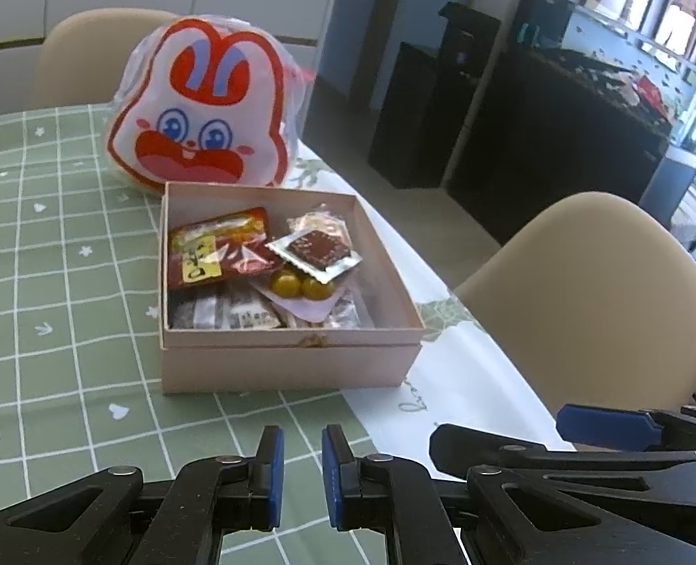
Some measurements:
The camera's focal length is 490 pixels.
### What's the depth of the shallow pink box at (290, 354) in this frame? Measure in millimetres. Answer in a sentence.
Seen from the camera, the shallow pink box at (290, 354) lies at a depth of 350 mm.

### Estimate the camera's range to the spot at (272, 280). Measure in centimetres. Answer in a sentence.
The spot at (272, 280) has a depth from the camera of 39 cm.

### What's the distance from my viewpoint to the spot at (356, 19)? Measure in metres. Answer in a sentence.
The spot at (356, 19) has a depth from the camera of 3.03 m.

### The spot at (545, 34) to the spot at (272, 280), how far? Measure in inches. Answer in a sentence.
The spot at (545, 34) and the spot at (272, 280) are 88 in apart.

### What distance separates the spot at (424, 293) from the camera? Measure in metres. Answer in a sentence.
Measured from the camera, the spot at (424, 293) is 0.51 m away.

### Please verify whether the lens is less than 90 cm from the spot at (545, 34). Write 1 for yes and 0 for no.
0

